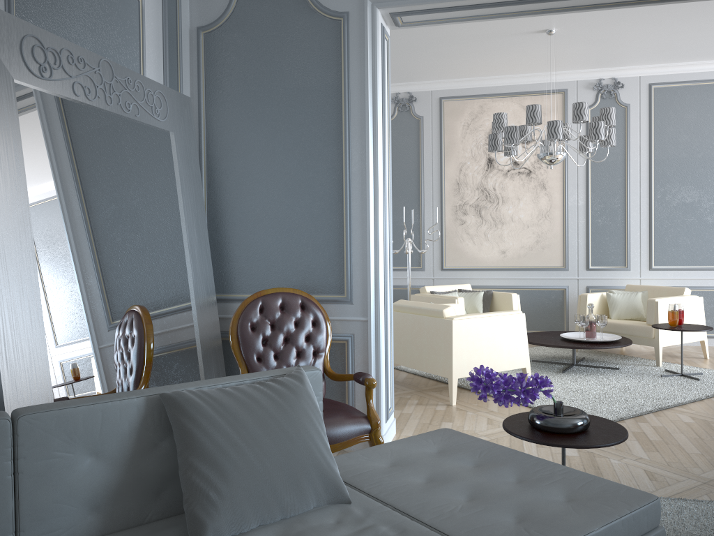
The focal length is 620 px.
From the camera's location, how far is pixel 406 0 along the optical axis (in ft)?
9.85

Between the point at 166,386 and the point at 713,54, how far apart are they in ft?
19.8

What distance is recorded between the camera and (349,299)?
3079mm

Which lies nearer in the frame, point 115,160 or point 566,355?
point 115,160

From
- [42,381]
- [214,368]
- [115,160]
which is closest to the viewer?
[42,381]

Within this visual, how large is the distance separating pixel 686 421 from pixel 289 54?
2997mm

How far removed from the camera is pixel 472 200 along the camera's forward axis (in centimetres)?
652

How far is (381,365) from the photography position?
3076mm

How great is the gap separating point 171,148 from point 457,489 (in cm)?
205

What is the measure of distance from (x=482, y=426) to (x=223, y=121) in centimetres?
219

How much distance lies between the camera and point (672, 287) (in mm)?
5538

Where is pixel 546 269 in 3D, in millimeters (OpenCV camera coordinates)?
(1946, 129, 6355)

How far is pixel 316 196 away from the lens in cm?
312

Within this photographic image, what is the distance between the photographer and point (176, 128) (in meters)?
2.97

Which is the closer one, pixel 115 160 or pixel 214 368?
pixel 115 160

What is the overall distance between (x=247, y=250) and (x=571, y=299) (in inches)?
164

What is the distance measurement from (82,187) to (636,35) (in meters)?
4.70

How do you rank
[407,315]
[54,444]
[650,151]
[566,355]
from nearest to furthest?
[54,444] → [407,315] → [566,355] → [650,151]

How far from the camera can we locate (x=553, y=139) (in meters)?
4.59

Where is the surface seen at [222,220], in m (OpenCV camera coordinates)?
(-0.71, -0.19, 3.24)

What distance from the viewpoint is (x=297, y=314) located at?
2.93m

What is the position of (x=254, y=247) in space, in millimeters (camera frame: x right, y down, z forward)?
(-533, -51, 3202)

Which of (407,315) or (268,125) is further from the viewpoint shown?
(407,315)
